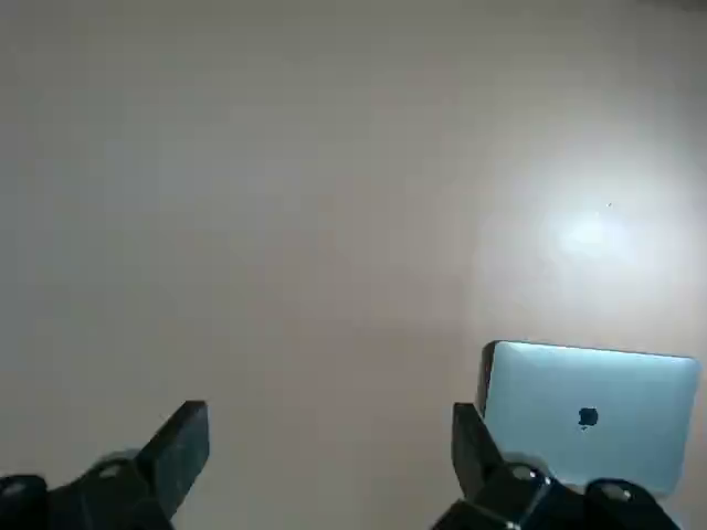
How far away from the viewer does the surface at (51, 504) sit? Tell me briefly.
Answer:
Somewhere near 9.5 cm.
Checking: how far is the surface at (264, 351) from my camera right now? Tell me briefly.
Answer:
About 63.9 cm from the camera.
What distance separates the surface at (689, 145) from the camera? Tell me briefly.
Answer:
It's 59.9 cm away.
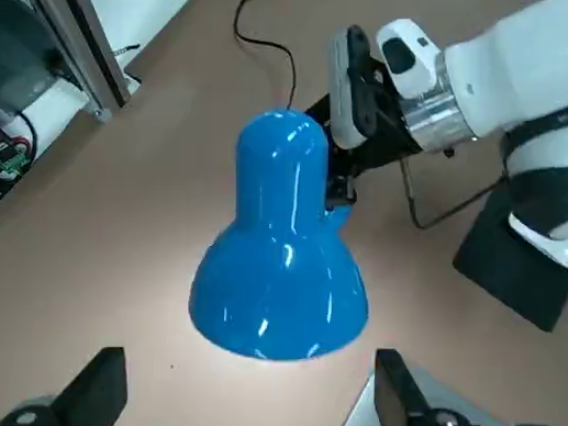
How far away from the viewer does the surface at (501, 343) sit? Tell me briefly.
Answer:
Somewhere near 56.2 cm.
Checking: how far is the surface at (302, 417) from my camera right now? Tell me briefly.
Answer:
About 51.0 cm from the camera.
What distance separates the surface at (315, 7) from the camera? Tell me briefly.
Answer:
It's 65.0 cm away.
